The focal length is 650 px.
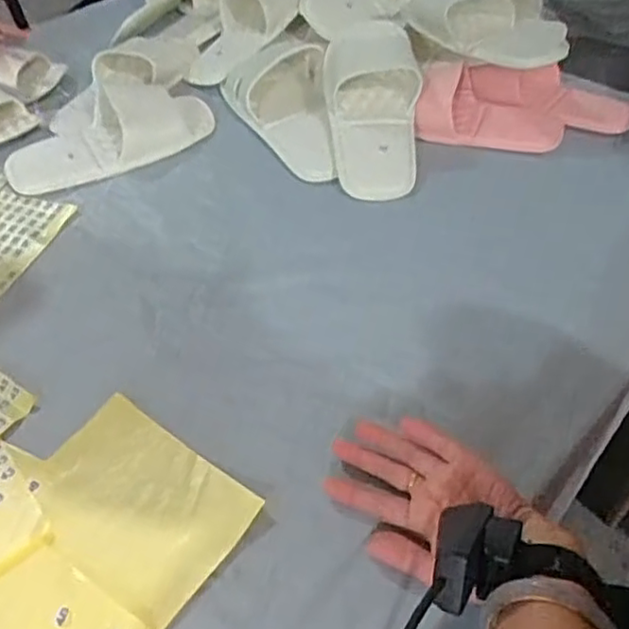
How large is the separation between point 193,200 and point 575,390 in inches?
16.85

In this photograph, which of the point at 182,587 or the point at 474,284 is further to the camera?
the point at 474,284

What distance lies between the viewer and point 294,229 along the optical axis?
66.2 centimetres

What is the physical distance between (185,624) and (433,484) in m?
0.18

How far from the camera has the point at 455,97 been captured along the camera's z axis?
2.470 feet

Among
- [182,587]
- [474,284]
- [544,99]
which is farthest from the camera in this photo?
[544,99]

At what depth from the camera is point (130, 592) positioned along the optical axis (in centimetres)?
41.8

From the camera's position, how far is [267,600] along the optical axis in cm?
41.4

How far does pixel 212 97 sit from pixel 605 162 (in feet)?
1.58

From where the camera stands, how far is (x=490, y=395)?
1.690 feet

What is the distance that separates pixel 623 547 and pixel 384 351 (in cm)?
79.8

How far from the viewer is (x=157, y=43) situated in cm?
86.1

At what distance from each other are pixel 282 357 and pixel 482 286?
0.19 meters

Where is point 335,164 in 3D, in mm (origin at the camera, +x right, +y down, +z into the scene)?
(23, -164, 707)

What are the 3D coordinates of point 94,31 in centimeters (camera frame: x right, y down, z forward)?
(-40.2, -51.6, 118.7)

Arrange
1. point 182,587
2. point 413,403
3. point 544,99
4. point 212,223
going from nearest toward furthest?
point 182,587 → point 413,403 → point 212,223 → point 544,99

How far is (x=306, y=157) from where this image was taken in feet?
2.37

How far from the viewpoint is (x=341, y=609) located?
1.349ft

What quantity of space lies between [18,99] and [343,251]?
0.49m

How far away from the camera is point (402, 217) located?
656mm

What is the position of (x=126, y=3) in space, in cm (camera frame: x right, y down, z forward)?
(-32.1, -53.0, 110.9)

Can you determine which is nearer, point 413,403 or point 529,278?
point 413,403

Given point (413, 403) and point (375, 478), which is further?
point (413, 403)
